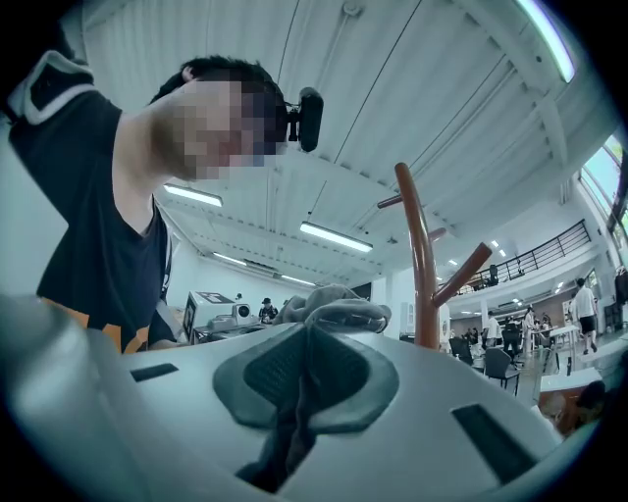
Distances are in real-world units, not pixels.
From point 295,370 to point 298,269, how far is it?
4518 millimetres

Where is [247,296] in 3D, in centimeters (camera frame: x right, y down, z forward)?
(-209.0, 152.2, 444.6)

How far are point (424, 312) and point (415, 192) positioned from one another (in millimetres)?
233

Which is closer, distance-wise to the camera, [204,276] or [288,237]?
[288,237]

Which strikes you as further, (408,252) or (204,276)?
(204,276)

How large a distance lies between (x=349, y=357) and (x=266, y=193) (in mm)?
2452

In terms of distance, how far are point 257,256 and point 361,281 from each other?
3265mm

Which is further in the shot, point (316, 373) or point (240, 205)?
point (240, 205)

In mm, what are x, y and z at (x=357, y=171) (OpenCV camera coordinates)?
(532, -930, 1605)

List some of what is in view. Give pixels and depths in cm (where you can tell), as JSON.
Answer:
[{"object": "cap", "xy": [334, 312]}, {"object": "coat rack", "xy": [420, 279], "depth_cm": 19.6}]

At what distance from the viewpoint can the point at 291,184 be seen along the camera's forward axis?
1976 mm

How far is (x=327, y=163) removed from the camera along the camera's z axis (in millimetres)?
1566

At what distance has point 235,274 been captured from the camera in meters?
4.638

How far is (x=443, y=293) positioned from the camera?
6.18 inches

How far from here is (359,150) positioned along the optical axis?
1.371 metres

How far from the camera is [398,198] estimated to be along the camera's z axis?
0.319m

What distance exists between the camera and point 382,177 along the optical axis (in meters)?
1.606

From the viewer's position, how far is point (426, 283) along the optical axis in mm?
185
